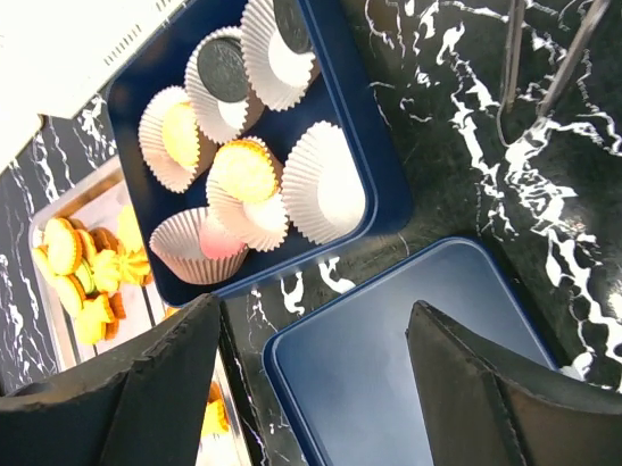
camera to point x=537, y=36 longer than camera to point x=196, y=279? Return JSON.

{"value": false}

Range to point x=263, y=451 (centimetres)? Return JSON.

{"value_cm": 35.3}

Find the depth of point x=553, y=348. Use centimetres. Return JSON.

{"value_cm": 23.8}

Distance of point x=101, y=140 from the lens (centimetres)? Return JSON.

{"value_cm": 44.8}

